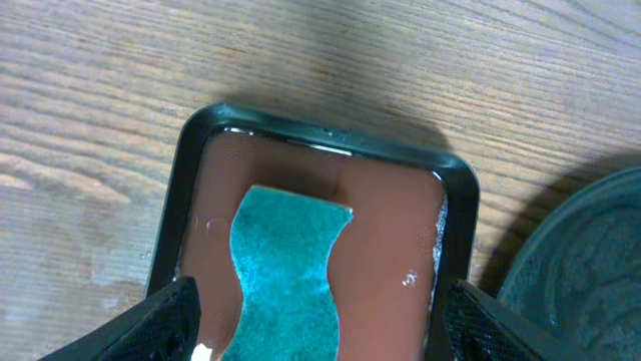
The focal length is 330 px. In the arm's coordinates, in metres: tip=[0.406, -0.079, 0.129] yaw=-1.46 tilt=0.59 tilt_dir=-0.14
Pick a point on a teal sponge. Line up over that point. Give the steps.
Teal sponge: at (285, 266)
Spot straight below the gripper: (292, 255)
Offset right in the picture ≈ -0.004 m
Offset up in the picture ≈ -0.007 m
Picture right, in the arm's axes = (cos(yaw), sin(yaw)) = (cos(-1.46), sin(-1.46)) = (0.111, -0.994)
Picture up, in the arm's axes = (-sin(yaw), cos(yaw)) = (0.994, 0.111)
Move = offset right × picture right + offset up × picture up = -0.004 × (0.111, -0.994) + (-0.007) × (0.994, 0.111) = (-0.007, 0.003) m
New position = tip + move = (0.406, -0.079) + (-0.007, 0.003) = (0.399, -0.076) m
Length of the move = √((-0.007)² + 0.003²) = 0.008 m
Lined up before the move (within 0.02 m)? 0.008 < 0.02, so yes
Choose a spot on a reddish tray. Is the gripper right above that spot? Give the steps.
Reddish tray: at (331, 135)
Spot straight below the gripper: (292, 255)
Offset right in the picture ≈ 0.023 m
Offset up in the picture ≈ 0.075 m
Picture right, in the arm's axes = (cos(yaw), sin(yaw)) = (cos(-1.46), sin(-1.46)) = (0.111, -0.994)
Picture up, in the arm's axes = (-sin(yaw), cos(yaw)) = (0.994, 0.111)
Move = offset right × picture right + offset up × picture up = 0.023 × (0.111, -0.994) + 0.075 × (0.994, 0.111) = (0.077, -0.015) m
New position = tip + move = (0.406, -0.079) + (0.077, -0.015) = (0.483, -0.094) m
Length of the move = √(0.077² + (-0.015)²) = 0.078 m
Lined up (within 0.02 m)? 0.078 ≥ 0.02, so no
